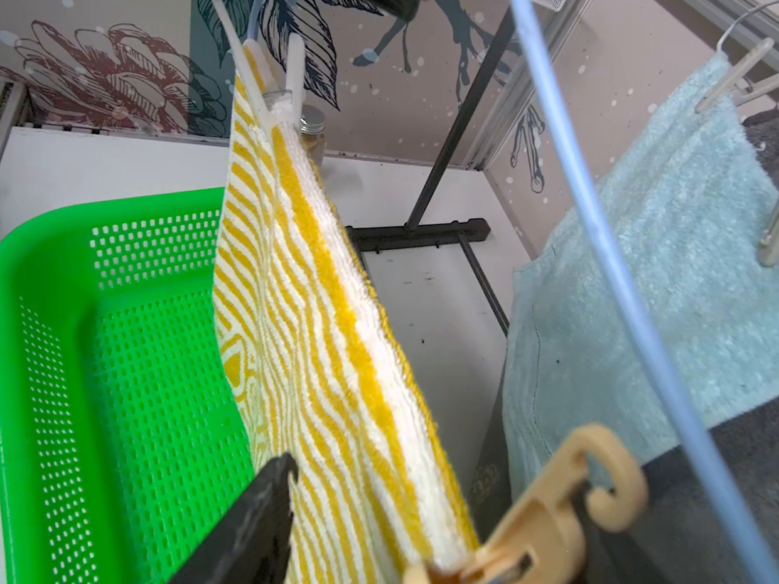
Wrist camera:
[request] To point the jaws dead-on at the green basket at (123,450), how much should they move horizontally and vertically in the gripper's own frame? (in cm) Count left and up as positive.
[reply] (24.8, -21.8)
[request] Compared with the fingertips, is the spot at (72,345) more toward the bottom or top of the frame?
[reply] top
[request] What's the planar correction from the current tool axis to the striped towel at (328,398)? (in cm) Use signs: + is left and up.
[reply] (3.4, -3.2)
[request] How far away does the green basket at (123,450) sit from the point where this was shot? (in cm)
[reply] 35.1
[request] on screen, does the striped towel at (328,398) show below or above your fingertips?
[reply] above
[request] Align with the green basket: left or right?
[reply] left
